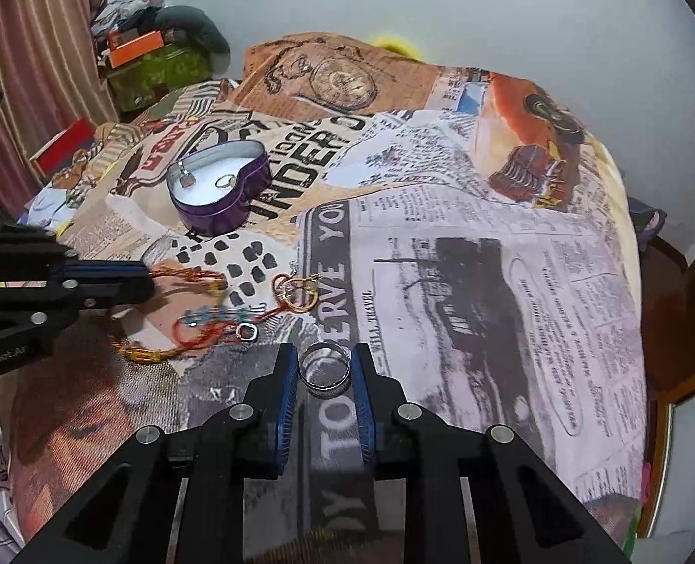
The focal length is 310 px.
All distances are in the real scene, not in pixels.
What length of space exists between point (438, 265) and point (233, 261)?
12.7cm

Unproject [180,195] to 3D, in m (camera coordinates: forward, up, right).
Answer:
(0.234, 0.078, -0.147)

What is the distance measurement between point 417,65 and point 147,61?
1.278m

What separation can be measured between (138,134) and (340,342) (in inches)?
40.12

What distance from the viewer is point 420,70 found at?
583 mm

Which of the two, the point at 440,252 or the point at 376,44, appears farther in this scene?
the point at 376,44

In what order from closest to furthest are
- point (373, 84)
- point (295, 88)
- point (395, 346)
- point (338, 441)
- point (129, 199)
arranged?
point (338, 441)
point (395, 346)
point (129, 199)
point (295, 88)
point (373, 84)

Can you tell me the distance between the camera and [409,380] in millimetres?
134

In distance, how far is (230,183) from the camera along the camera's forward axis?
0.241 meters

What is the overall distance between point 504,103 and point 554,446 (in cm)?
62.7

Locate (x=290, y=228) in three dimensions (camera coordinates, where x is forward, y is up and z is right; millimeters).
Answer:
(187, 34, -35)

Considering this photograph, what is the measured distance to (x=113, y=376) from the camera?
0.372 feet

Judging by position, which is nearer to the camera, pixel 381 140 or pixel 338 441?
pixel 338 441

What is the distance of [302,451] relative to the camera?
0.107m

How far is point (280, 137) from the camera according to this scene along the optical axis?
315 mm

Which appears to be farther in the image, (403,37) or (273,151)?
(403,37)

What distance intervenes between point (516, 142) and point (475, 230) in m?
0.326

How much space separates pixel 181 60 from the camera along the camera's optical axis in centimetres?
111.0

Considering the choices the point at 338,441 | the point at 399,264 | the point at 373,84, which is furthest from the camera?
the point at 373,84

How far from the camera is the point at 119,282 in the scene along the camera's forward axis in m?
0.122

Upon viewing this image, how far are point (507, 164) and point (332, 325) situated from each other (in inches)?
13.05

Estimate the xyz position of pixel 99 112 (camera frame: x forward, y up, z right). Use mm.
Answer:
(1096, 972, -1369)

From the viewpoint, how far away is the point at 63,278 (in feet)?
0.323
